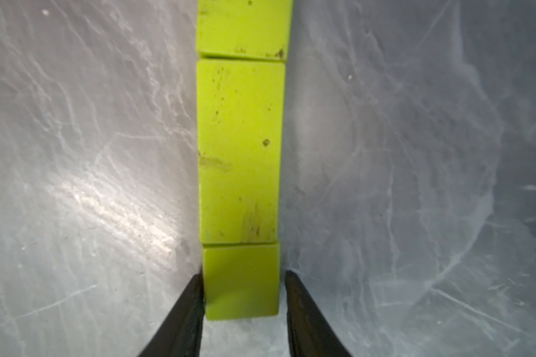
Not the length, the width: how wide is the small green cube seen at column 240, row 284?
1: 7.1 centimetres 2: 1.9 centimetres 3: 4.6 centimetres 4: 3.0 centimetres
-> 4
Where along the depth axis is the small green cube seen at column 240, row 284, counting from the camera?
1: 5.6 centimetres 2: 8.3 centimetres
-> 2
